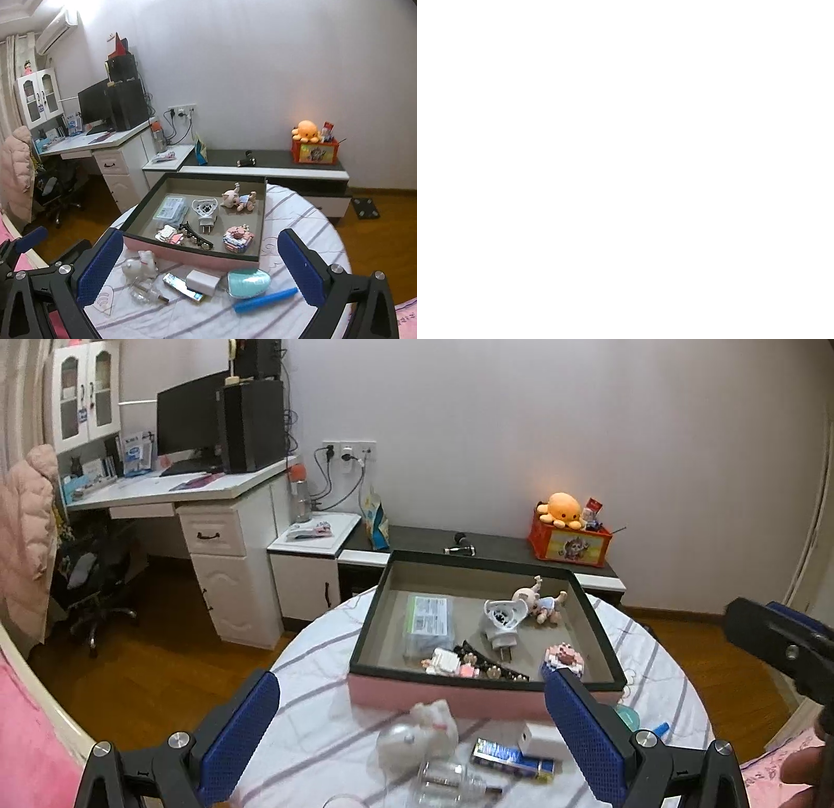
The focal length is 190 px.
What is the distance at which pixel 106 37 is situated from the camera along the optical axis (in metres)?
1.219

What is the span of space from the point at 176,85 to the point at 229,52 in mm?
492

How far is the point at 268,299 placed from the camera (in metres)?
0.215

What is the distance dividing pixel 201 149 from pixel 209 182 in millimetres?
822

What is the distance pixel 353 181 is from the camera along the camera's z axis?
127.5 cm

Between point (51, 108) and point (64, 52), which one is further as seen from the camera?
point (51, 108)

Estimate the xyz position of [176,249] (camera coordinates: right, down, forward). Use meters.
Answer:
(-0.055, 0.138, 0.297)

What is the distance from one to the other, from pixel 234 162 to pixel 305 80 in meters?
0.803

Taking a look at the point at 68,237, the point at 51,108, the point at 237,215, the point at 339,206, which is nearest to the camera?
the point at 237,215

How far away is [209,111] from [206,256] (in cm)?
125.6

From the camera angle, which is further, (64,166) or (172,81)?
(64,166)

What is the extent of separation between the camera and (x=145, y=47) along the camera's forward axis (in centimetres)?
122.0

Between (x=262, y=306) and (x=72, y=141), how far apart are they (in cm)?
205.0

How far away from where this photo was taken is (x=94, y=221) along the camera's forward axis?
1.502 meters

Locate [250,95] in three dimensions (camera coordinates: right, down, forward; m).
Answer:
(0.304, -0.537, 1.240)

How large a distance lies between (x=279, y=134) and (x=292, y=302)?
4.170 feet

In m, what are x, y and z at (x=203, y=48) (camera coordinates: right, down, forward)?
(-0.025, -0.880, 1.144)

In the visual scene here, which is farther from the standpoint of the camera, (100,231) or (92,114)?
(92,114)

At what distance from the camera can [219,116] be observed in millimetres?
1388

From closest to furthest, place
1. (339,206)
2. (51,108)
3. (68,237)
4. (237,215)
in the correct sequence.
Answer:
(237,215) < (339,206) < (68,237) < (51,108)

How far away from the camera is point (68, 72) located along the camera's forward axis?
1513 millimetres

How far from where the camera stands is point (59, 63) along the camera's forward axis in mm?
1468

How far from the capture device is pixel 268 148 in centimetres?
140.0
